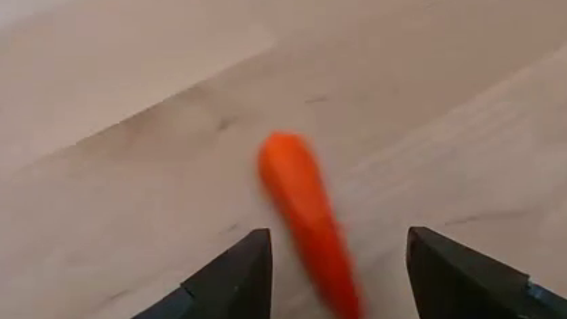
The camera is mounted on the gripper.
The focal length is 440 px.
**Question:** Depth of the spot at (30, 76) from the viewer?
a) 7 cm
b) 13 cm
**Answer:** b)

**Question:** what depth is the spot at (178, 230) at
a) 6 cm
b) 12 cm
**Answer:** b)

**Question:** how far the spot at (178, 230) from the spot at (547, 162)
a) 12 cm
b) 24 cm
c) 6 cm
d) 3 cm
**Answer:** a)

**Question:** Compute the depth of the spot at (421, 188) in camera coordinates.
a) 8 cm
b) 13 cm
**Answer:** b)

